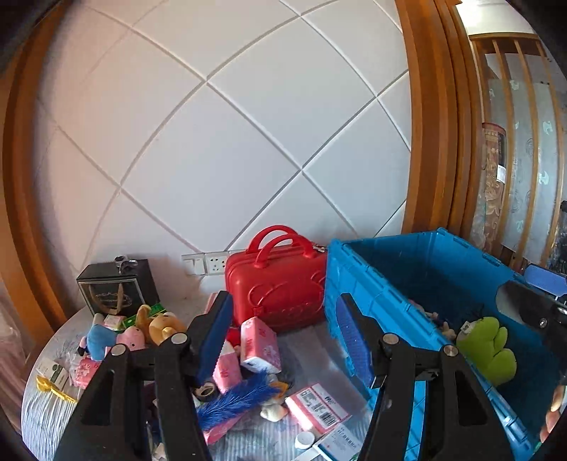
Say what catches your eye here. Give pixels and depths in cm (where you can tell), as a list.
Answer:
- red toy suitcase [276, 283]: 49.4 cm
- table [46, 418]

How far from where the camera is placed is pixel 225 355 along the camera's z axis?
356 mm

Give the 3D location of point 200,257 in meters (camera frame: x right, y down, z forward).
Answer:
(-0.265, 0.058, 0.668)

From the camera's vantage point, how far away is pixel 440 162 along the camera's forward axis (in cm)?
63.3

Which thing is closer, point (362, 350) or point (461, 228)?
point (362, 350)

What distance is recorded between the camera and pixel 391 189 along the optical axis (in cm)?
76.4

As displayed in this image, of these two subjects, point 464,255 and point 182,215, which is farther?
point 182,215

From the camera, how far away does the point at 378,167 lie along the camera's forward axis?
0.72 metres

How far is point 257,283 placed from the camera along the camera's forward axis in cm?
47.9

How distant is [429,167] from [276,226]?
2.001ft

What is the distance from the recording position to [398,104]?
2.082ft

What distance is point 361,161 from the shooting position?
692 millimetres

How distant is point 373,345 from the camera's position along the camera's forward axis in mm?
70

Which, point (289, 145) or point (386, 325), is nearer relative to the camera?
point (386, 325)

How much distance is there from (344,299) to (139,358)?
99 mm

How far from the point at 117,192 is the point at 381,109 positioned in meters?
0.94

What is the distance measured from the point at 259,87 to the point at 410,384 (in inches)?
27.34

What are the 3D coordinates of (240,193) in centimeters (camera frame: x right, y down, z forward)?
(-12.6, -13.8, 63.7)
